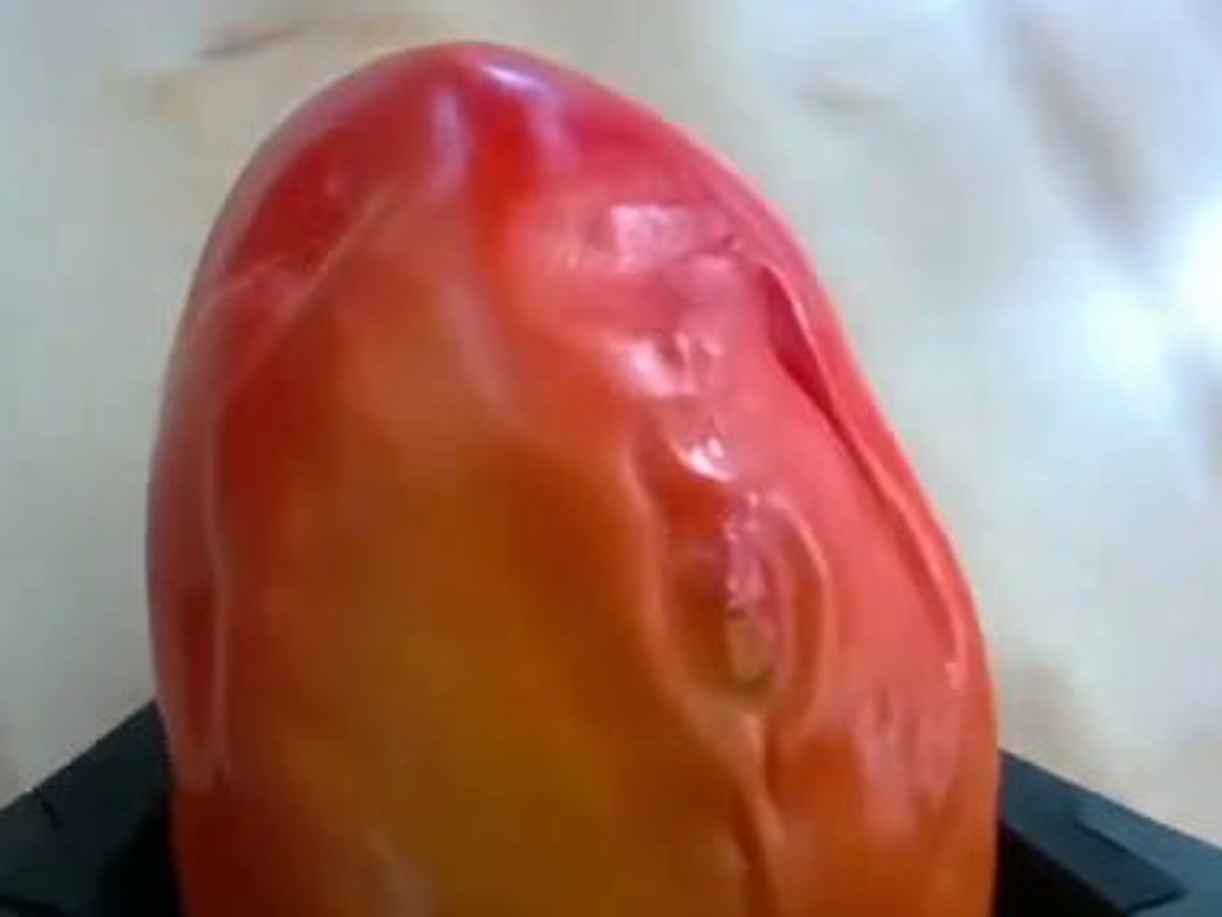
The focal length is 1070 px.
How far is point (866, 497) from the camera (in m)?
0.069
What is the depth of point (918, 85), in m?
0.164
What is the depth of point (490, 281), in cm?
6.7
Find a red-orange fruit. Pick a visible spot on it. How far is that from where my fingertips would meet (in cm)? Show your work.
Where the fingertips would meet: pixel (559, 728), depth ≈ 10.9 cm
Red-orange fruit: pixel (554, 612), depth ≈ 6.2 cm
Ahead = object depth − fingertip depth = 6.2 − 10.9 = -4.7 cm
Right of the fingertips ≈ -0.5 cm
Down from the fingertips ≈ -1.5 cm
Distance = √(ahead² + right² + down²) = √((-4.7)² + (-0.5)² + (-1.5)²) = 5.0 cm
